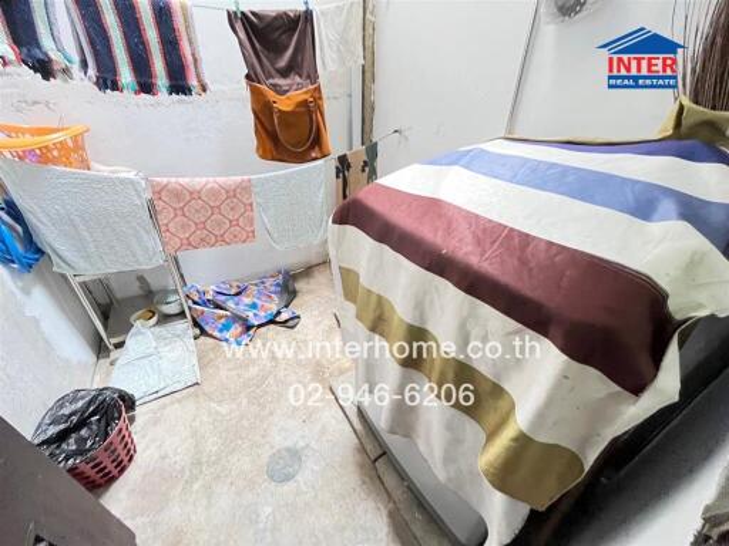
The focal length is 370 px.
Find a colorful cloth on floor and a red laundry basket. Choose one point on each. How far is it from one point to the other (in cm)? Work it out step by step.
Colorful cloth on floor: at (242, 306), depth ~ 193.6 cm
Red laundry basket: at (107, 458), depth ~ 122.7 cm
Difference across the image ~ 48.7 cm
Depth difference = 193.6 - 122.7 = 70.9 cm
Straight-line distance = sqrt(difference across the image**2 + depth difference**2) = sqrt(48.7**2 + 70.9**2) = 86.0 cm
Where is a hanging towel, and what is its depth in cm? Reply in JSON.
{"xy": [204, 212], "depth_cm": 150.6}
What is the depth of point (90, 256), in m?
1.450
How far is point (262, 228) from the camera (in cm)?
169.0
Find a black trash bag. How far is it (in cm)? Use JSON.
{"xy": [80, 424], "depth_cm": 126.5}
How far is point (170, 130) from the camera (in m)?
1.657
